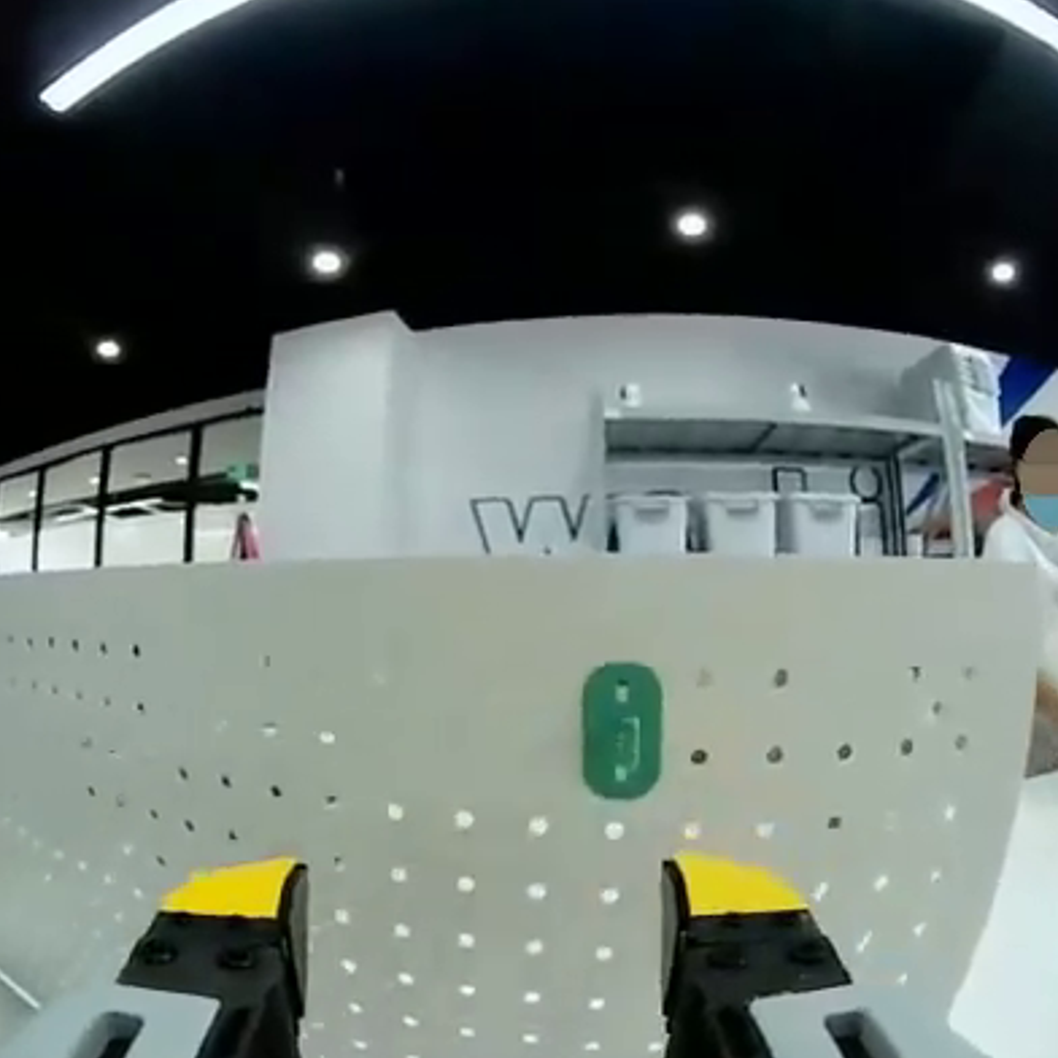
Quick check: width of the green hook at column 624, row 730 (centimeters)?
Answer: It's about 2.8 centimeters across.
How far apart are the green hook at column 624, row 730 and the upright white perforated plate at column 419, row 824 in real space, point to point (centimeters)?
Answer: I'd say 7.9 centimeters.
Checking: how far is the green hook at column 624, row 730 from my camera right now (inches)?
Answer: That's 6.9 inches.
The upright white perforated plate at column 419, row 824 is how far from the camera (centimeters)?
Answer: 19.1 centimeters.
